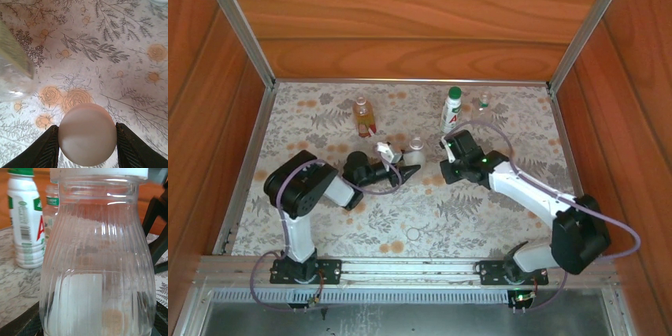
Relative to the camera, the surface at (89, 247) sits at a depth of 7.0 centimeters.
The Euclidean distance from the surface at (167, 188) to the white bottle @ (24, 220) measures 23.1 centimeters.
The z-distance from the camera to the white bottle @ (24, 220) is 25.4 centimeters.
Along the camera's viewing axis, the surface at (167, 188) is 16.2 centimeters out.
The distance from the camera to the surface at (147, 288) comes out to 6.5 centimeters.
